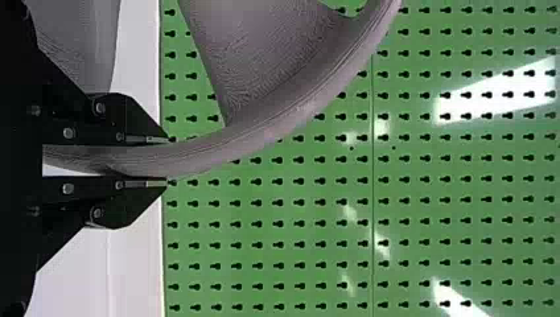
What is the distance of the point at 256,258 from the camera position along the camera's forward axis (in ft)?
2.20

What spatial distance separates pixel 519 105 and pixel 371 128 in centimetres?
35.8

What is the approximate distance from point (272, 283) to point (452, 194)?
1.553 feet

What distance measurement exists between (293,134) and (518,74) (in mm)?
551

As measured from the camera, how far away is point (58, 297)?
14.91 inches

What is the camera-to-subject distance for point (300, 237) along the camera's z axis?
67.0 centimetres

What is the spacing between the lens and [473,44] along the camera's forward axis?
0.67 meters

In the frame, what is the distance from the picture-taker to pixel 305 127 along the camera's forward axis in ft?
2.20

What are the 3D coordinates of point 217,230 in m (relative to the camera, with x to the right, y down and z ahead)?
(-0.151, 0.163, 0.670)

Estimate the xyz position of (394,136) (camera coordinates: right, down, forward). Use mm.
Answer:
(265, -58, 669)

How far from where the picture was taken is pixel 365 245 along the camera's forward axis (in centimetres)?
67.4

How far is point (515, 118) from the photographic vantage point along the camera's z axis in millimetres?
669

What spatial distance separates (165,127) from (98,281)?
1.157ft

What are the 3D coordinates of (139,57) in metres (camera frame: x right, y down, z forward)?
(-0.321, -0.235, 0.640)

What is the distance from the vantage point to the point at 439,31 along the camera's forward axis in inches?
26.24

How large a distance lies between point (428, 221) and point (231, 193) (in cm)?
47.1

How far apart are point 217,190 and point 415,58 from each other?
0.56m

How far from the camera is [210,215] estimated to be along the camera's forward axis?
670 mm
